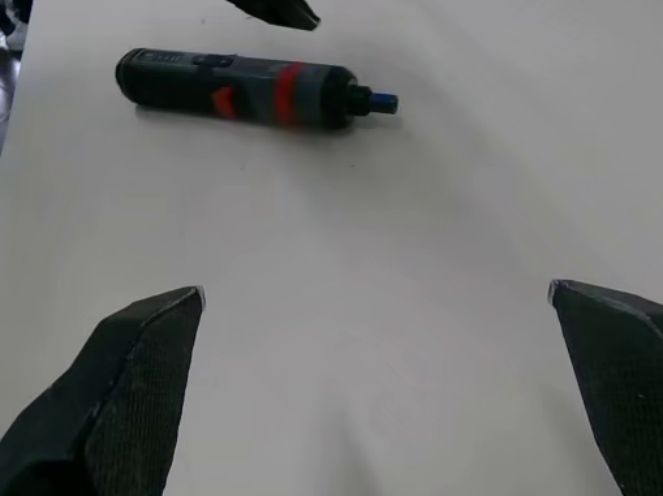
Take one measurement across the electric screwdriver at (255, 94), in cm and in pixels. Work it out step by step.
Physical size ≈ 3.3 cm
Endpoints: (253, 120), (260, 58)
Size in pixels = √((260 - 253)² + (120 - 58)²) = 62 px
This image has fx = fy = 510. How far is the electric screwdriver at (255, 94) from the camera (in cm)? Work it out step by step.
Depth = focal length · physical size / size in pixels = 510 · 3.3 / 62 = 27.1 cm
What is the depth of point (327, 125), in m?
0.275
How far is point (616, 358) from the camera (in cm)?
7.9
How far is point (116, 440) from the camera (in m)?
0.062
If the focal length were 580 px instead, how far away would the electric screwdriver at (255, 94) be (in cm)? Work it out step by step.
Depth = focal length · physical size / size in pixels = 580 · 3.3 / 62 = 30.9 cm
